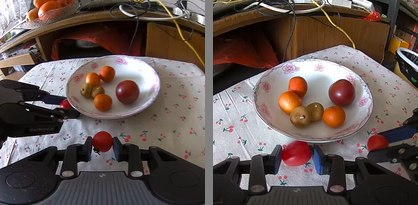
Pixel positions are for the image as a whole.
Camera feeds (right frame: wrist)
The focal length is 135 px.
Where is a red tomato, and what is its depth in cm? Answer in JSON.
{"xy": [296, 152], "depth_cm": 13.7}
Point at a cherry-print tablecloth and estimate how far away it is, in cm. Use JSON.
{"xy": [214, 118], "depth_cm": 19.6}
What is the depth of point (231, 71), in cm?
33.4
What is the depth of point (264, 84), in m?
0.214
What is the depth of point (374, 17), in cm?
29.8
